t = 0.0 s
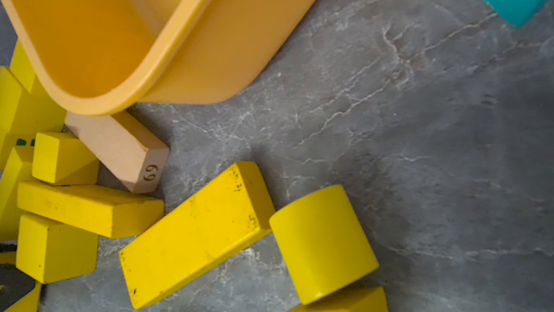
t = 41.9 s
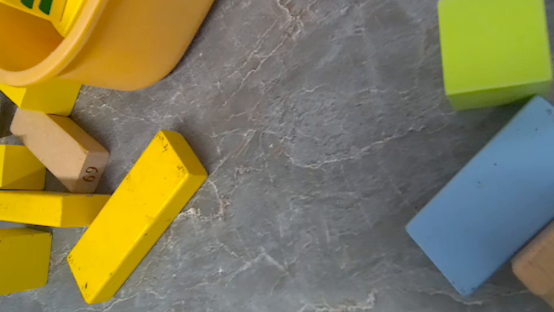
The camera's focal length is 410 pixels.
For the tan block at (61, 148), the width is 29 millimetres.
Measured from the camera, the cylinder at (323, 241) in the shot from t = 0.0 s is 136 millimetres away.
